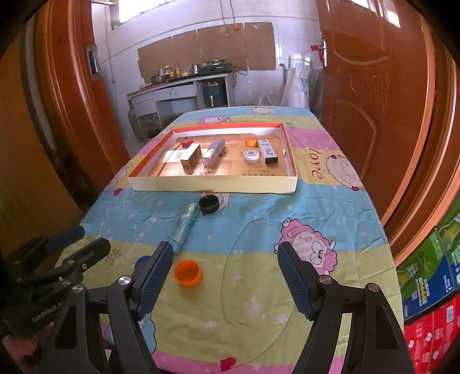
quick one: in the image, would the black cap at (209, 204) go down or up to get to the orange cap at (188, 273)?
down
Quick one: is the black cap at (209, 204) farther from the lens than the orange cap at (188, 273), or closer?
farther
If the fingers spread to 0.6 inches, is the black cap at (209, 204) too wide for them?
yes
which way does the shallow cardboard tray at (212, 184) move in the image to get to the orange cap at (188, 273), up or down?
down
